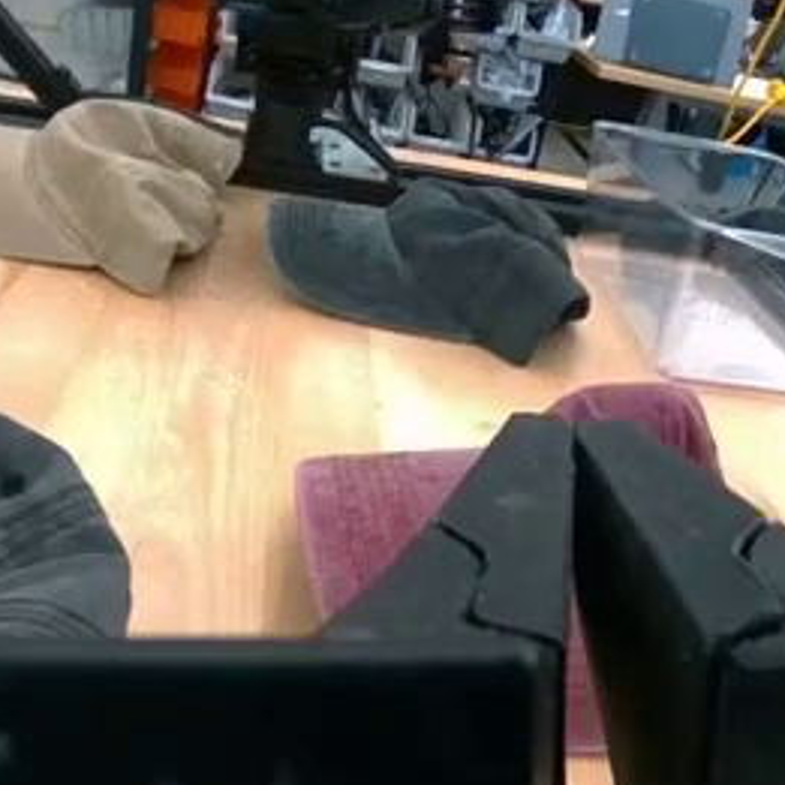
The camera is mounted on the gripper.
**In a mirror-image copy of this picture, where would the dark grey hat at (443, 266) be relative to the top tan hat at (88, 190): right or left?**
Left

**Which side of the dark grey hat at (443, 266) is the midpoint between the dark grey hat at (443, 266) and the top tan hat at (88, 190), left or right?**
Left

